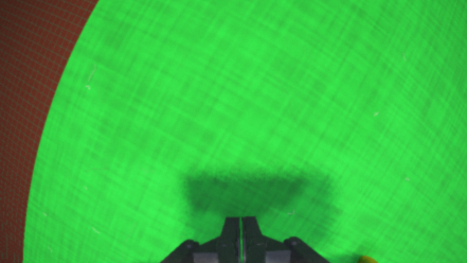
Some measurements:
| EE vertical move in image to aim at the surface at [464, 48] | Up |
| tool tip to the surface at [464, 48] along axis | 0.015 meters |
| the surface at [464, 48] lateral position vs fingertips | Right: 0.157 meters |
